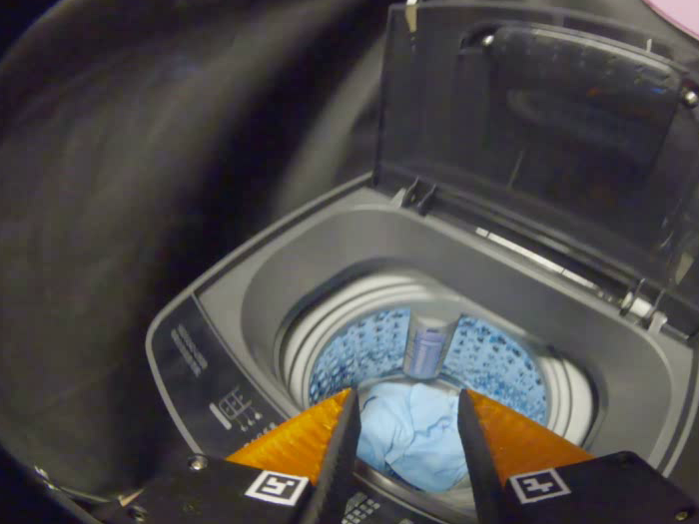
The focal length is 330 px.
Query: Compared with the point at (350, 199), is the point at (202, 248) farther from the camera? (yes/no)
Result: yes
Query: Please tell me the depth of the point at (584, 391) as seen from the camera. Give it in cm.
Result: 20.3
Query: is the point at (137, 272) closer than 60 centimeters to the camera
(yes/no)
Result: yes
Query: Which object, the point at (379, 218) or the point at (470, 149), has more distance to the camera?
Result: point at (379, 218)
